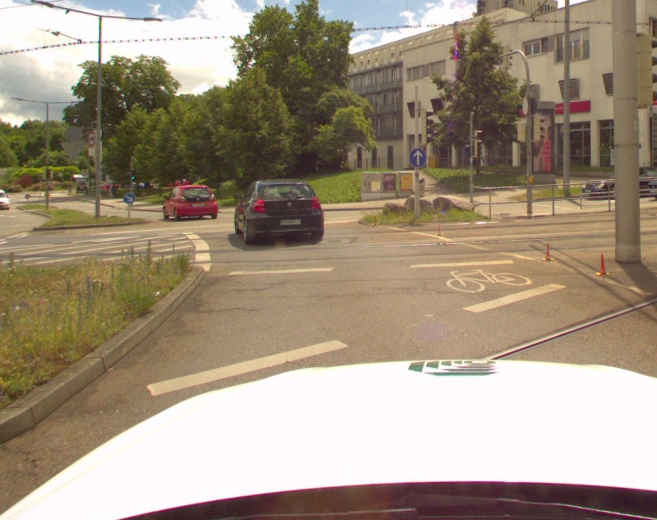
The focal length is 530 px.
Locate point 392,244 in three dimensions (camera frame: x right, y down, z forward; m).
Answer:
(1.38, -0.30, 11.56)

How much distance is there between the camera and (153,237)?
17.7 metres

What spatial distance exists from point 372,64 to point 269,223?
210ft

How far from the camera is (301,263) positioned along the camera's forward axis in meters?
10.1

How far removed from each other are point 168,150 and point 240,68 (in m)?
13.3

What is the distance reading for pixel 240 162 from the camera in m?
38.9

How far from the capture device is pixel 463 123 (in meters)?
31.3

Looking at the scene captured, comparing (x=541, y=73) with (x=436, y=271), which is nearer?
(x=436, y=271)

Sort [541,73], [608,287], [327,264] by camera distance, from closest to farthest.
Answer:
[608,287]
[327,264]
[541,73]

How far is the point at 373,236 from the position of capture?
1320 centimetres

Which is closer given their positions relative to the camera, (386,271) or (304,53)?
(386,271)

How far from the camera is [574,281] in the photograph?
265 inches

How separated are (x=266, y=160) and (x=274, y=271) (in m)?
28.7

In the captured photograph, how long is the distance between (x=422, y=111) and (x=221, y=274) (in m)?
44.9

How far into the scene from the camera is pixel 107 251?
14.2 meters

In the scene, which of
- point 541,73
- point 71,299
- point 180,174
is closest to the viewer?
point 71,299

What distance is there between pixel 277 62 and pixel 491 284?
5077 cm

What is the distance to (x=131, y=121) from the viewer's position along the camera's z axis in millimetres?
67274

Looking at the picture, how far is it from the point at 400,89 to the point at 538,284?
61619 mm

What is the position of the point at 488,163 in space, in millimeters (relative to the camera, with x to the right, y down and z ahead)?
(13753, -7981, 44217)

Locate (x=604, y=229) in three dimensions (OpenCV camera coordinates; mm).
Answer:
(6231, -572, 11304)

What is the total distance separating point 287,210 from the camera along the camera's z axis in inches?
459

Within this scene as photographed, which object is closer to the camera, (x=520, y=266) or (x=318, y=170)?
(x=520, y=266)
